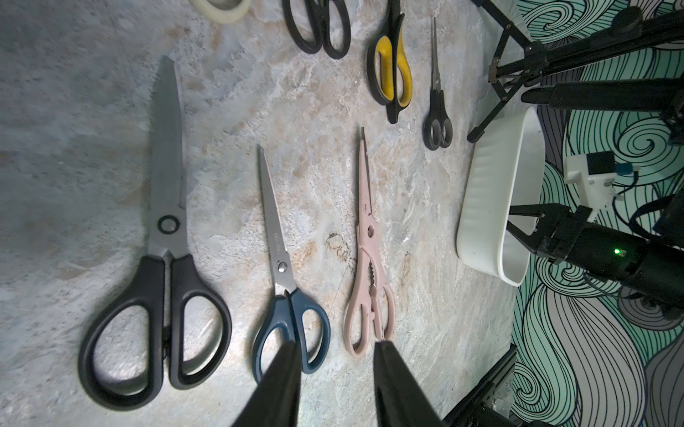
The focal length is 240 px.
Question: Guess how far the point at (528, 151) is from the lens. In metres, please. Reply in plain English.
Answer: Close to 0.41 m.

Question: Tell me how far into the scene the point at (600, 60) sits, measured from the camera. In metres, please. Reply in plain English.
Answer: Approximately 0.58 m.

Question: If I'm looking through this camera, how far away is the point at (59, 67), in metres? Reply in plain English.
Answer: 0.10 m or so.

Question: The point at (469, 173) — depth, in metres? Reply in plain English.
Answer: It's about 0.38 m away.

